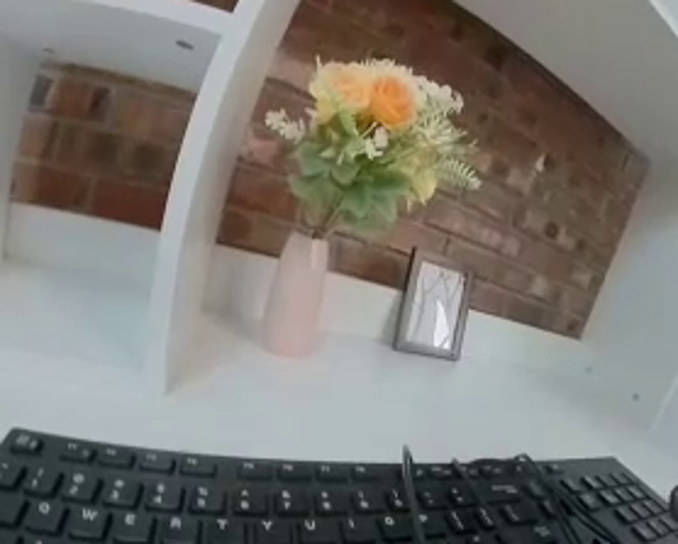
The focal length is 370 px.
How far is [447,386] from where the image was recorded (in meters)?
0.42

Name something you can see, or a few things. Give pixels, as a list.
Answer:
- keyboard [267,518]

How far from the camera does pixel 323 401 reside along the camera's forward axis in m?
0.31

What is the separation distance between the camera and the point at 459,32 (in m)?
0.55

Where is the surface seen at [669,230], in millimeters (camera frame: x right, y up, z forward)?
(574, 112, 496)

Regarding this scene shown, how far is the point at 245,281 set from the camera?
1.608 ft

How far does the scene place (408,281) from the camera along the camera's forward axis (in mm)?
522

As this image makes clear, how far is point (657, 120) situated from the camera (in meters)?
0.45

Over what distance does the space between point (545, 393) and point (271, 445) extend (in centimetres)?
42.8

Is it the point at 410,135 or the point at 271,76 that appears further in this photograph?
the point at 271,76

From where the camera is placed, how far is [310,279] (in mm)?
386

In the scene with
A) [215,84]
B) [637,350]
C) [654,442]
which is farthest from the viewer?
[637,350]

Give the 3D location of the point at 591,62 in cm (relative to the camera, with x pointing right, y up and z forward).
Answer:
(32.1, 32.5, 42.9)

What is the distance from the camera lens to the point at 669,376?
422 mm

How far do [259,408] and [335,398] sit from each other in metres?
0.07

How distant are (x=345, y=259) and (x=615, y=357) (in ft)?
1.72

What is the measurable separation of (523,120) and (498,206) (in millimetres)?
162

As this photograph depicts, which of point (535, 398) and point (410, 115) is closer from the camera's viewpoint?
point (410, 115)
